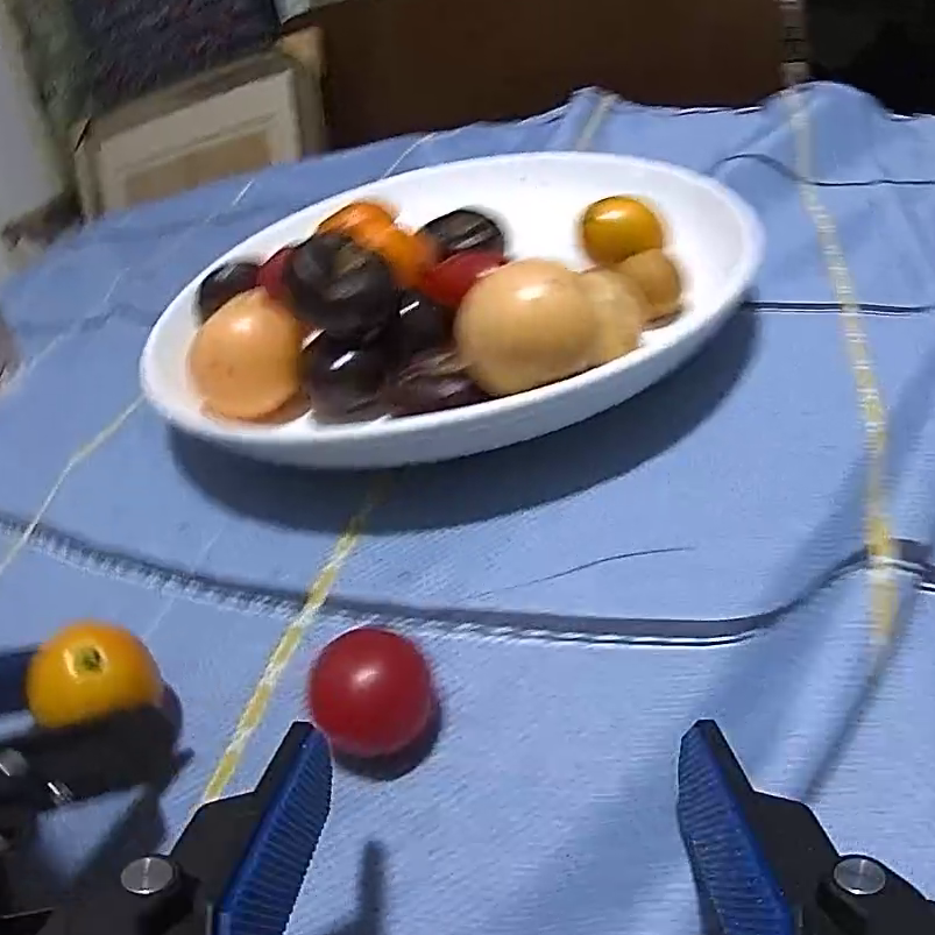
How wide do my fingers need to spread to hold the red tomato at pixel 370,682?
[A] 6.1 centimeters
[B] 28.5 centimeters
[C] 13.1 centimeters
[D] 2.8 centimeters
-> [D]
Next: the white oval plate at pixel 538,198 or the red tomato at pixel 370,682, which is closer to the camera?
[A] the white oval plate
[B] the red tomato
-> [B]
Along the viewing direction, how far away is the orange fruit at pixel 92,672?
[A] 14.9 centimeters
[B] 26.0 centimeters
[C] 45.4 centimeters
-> [A]
